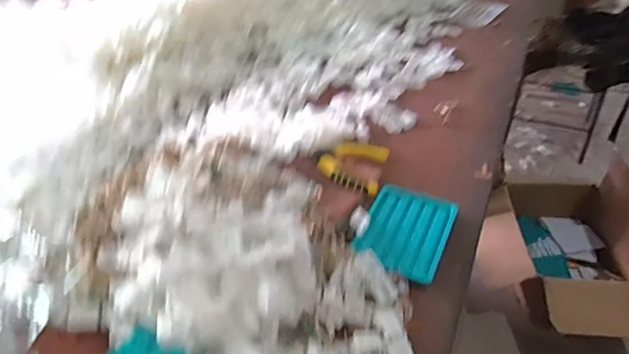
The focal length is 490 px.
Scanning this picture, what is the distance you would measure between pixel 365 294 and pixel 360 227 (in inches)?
3.39

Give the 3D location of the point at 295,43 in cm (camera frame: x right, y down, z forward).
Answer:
(-4.0, -27.8, 102.5)

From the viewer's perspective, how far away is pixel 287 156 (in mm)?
638

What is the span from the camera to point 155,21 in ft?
3.039

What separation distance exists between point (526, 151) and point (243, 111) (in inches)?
60.94

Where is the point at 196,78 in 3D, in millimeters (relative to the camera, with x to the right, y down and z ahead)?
(-213, -178, 887)

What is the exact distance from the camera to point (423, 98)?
84.7cm

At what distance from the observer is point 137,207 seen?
50.8 cm

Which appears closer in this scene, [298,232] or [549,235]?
[298,232]

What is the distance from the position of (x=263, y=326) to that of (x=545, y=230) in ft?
4.381

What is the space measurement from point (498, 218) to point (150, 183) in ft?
3.650

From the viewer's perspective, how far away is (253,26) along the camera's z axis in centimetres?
103.0

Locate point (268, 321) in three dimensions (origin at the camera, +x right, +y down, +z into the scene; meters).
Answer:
(-0.040, 0.127, 0.433)

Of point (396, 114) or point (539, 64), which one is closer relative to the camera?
point (396, 114)

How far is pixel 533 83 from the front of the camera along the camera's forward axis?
7.488 feet

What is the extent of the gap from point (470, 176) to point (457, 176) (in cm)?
1.8

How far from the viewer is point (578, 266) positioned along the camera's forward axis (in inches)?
55.21

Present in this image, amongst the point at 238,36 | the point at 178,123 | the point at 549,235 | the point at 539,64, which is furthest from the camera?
the point at 539,64

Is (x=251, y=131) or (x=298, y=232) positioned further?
(x=251, y=131)

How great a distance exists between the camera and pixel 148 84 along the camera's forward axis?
0.825 metres

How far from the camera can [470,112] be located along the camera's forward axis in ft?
2.543

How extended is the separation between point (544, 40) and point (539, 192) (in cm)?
61.1

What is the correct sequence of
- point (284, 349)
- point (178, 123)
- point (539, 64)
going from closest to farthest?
point (284, 349) < point (178, 123) < point (539, 64)
